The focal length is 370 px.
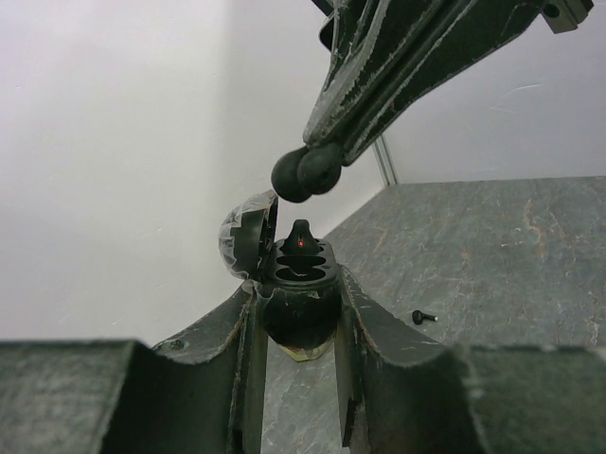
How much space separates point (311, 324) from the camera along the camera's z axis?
0.091 m

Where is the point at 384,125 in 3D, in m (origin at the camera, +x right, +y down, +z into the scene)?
(0.023, -0.032, 0.113)

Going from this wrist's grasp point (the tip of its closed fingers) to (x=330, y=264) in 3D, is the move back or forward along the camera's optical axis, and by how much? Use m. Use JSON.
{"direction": "back", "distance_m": 0.021}

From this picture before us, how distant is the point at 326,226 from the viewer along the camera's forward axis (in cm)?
88.1

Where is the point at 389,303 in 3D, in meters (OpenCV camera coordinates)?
(0.119, 0.110, 0.544)

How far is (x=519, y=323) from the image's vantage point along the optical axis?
0.422 meters

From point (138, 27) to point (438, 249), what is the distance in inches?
24.19

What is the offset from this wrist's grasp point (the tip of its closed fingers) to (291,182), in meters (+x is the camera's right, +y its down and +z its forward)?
(-0.004, -0.033, -0.036)

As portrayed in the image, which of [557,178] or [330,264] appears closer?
[330,264]

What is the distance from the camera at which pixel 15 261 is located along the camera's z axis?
51.8 cm

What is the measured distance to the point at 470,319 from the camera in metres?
0.456

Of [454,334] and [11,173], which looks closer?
[454,334]

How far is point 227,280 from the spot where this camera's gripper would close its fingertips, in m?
0.607

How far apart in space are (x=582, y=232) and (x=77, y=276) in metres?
0.749

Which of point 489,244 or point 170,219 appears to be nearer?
point 489,244

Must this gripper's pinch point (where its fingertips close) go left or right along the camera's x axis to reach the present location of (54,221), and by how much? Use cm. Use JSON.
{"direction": "left", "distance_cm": 37.5}

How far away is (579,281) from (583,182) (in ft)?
0.919

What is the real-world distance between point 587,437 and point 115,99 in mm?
684

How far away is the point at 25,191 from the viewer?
521mm

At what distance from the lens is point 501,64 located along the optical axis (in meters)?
0.682

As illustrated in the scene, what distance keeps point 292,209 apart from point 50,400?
79.3 centimetres

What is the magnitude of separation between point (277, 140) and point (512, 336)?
1.861 feet

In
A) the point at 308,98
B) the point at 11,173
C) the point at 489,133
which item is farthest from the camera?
the point at 308,98

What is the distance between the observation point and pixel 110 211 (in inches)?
23.28

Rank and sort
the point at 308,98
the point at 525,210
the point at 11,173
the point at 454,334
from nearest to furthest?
1. the point at 454,334
2. the point at 11,173
3. the point at 525,210
4. the point at 308,98

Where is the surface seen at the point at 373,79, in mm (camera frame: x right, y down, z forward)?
(19, -44, 109)

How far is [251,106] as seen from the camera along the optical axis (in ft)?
2.435
